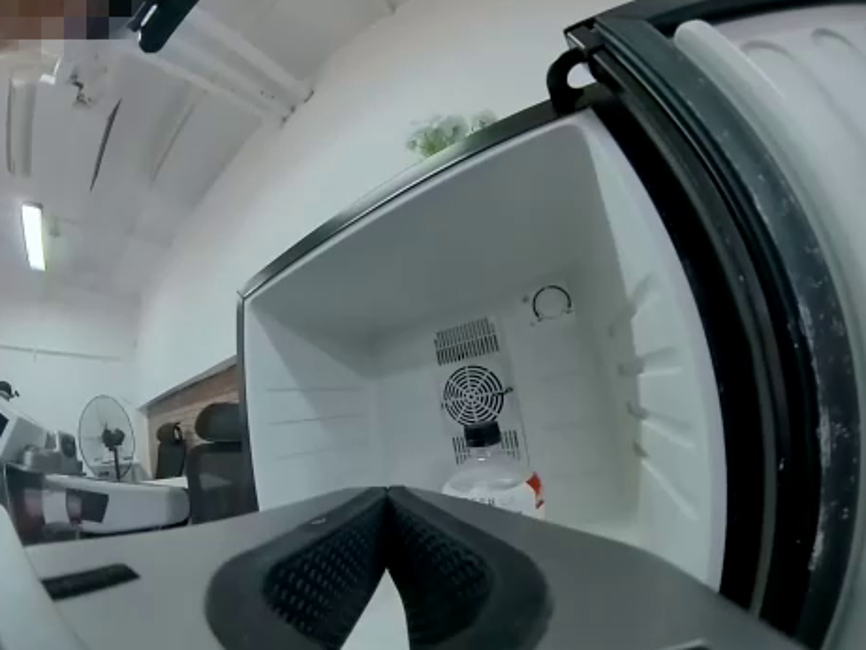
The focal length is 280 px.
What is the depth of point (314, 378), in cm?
38.1
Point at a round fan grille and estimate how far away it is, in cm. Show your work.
Location: (470, 395)
Edges: (444, 395), (504, 395)
Apparent size = 504 - 444 = 60 px
Actual size ≈ 8.1 cm
Distance from the camera = focal length · actual size / apparent size = 280 · 8.1 / 60 = 37.8 cm
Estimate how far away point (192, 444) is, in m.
1.981
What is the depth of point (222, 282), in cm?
158.4
